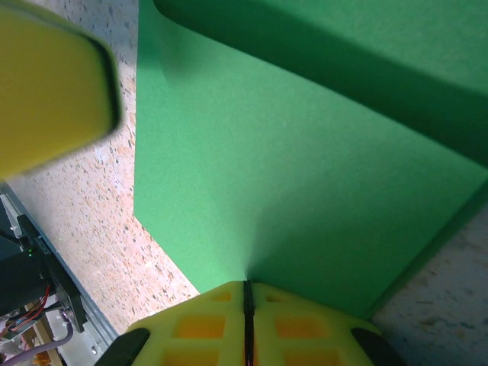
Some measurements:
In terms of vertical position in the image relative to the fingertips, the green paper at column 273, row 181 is further up.
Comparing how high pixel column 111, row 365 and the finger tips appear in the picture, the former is lower.
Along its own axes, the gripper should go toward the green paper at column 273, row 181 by 0.01 metres right and 0.04 metres up.
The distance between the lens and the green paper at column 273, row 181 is 0.07 metres.
